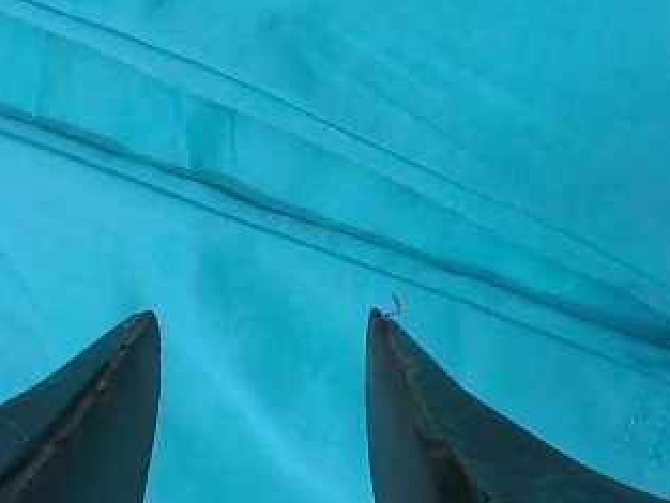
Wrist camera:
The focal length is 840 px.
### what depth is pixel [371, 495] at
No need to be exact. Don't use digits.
Twenty-five centimetres

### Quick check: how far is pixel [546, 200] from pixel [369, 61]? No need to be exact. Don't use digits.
Six centimetres

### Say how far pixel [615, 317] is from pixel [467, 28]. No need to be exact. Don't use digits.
Nine centimetres

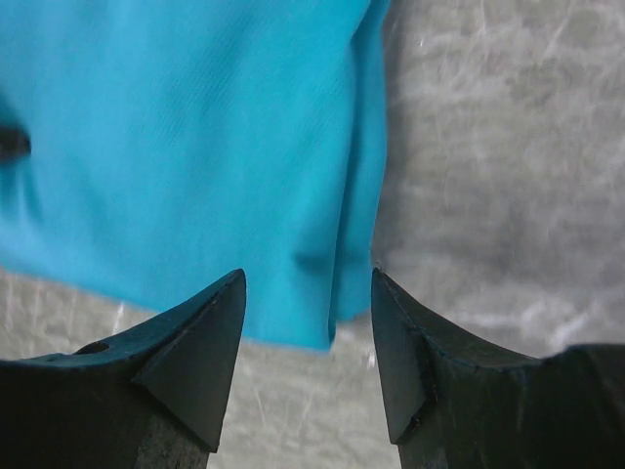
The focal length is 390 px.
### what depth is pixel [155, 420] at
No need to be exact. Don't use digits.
Seven centimetres

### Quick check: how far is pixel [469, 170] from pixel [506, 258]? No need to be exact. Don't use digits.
Four centimetres

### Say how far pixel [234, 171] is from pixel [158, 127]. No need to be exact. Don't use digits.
Four centimetres

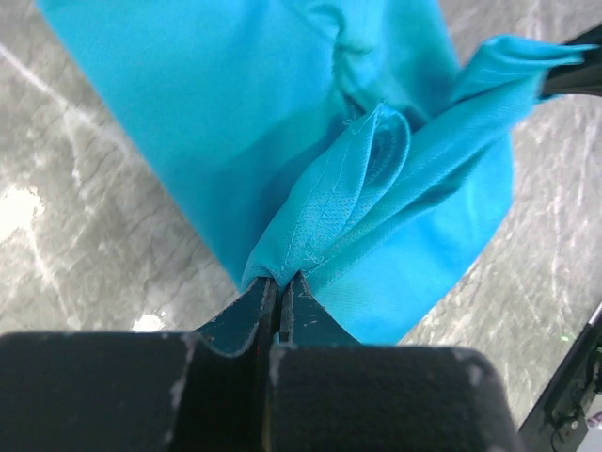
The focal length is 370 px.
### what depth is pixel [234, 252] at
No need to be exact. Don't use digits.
Twenty centimetres

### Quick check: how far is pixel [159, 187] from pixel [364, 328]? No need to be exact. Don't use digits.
Fifteen centimetres

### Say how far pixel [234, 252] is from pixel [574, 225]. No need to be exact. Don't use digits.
Thirty-eight centimetres

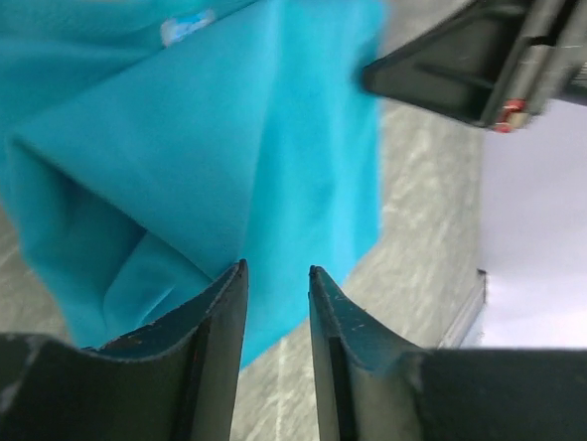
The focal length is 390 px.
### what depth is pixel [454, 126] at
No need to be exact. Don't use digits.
Forty-eight centimetres

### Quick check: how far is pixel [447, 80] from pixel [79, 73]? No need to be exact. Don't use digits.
Twenty centimetres

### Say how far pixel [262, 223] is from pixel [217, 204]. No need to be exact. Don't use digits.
Four centimetres

